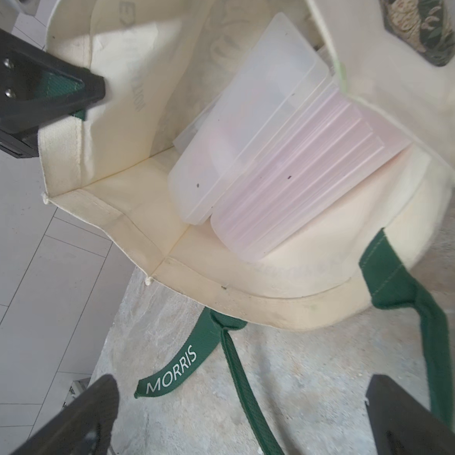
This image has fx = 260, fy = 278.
(1) Which side should I shove the pencil case @ (303, 173) from, right or left, so it slides out of the frame across the more distant side edge?
Solution: right
(2) Is the gripper's horizontal pixel coordinate larger or smaller than the green handle @ (78, 113)'s, when x is measured from the right edge of the camera image?
Solution: smaller
